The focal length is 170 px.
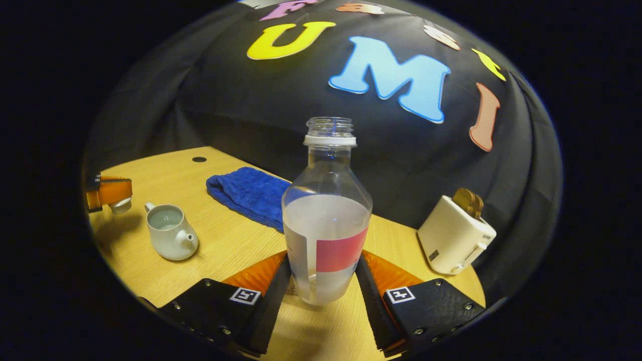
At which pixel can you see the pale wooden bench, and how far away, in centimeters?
(235,245), 21.3 centimeters

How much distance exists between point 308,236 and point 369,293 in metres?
0.060

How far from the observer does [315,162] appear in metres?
0.083

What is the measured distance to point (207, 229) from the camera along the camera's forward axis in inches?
8.58

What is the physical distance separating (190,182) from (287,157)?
1.050 ft

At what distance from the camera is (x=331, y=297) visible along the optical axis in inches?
4.35

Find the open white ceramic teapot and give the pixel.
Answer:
(169, 234)

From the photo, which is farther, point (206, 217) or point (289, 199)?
point (206, 217)

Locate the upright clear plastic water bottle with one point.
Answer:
(326, 220)

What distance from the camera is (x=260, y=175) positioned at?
0.430 m

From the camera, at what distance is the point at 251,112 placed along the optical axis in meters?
0.495

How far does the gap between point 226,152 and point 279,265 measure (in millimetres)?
645

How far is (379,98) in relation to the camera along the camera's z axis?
0.380 metres

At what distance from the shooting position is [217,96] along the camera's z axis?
47.7cm

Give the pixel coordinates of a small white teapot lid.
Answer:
(121, 205)

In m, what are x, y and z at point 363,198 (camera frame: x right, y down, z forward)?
(0.023, 0.009, 0.086)

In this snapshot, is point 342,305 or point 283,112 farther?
point 283,112

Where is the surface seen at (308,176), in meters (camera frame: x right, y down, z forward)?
(-0.007, -0.005, 0.086)

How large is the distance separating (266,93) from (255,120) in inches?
4.83

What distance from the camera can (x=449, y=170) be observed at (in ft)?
1.257

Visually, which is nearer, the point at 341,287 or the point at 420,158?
the point at 341,287
